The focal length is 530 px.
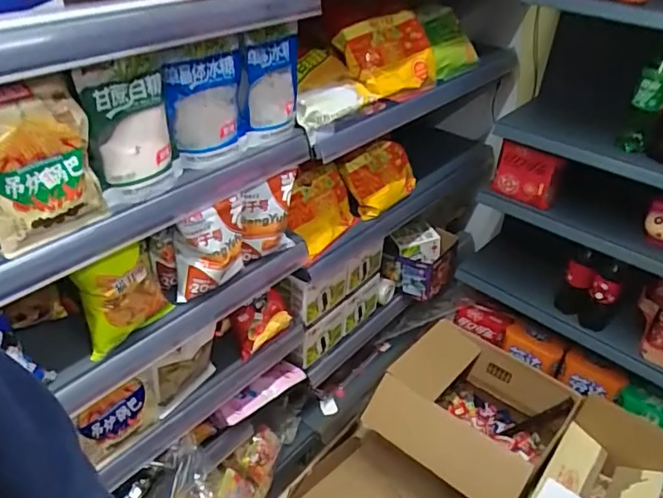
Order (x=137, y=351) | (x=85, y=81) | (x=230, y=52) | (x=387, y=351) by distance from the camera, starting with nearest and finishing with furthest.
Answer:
1. (x=85, y=81)
2. (x=230, y=52)
3. (x=137, y=351)
4. (x=387, y=351)

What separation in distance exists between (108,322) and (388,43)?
826 mm

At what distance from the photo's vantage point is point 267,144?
0.91 meters

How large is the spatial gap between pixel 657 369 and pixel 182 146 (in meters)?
1.27

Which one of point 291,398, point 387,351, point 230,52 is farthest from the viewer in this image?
point 387,351

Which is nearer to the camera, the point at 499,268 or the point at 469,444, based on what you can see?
the point at 469,444

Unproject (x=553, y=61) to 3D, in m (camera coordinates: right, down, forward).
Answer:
(0.652, -0.549, 1.562)

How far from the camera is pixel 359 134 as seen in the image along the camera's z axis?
1.08m

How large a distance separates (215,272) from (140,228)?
0.599 ft

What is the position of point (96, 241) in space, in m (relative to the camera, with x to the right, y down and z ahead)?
(-0.311, -0.010, 0.704)

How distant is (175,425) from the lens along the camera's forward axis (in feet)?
3.31

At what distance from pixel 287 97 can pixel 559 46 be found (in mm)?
949

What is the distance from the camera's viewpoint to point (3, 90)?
0.58 m

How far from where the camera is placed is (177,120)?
2.572 feet

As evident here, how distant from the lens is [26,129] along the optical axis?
1.941 feet

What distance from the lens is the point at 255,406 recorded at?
121.2 centimetres

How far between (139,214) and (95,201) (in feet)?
0.24

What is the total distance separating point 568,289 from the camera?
143.4 centimetres

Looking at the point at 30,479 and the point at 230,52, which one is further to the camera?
the point at 230,52

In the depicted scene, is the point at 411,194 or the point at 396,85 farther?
the point at 411,194

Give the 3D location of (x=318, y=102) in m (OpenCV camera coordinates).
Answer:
(-0.025, -0.273, 0.992)

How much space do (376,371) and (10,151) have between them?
4.216 ft

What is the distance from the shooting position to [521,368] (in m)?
1.53
